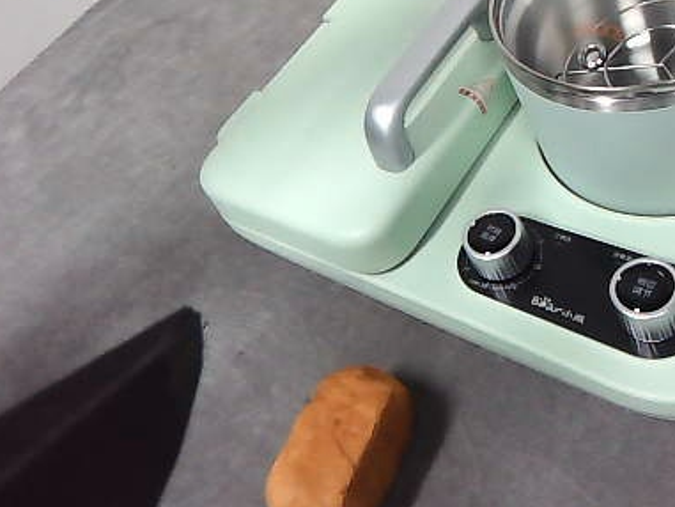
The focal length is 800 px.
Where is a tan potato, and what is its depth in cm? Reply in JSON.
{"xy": [333, 470], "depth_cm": 38.6}
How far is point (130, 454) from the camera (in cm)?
9.9
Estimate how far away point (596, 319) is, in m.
0.377
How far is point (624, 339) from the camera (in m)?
0.367
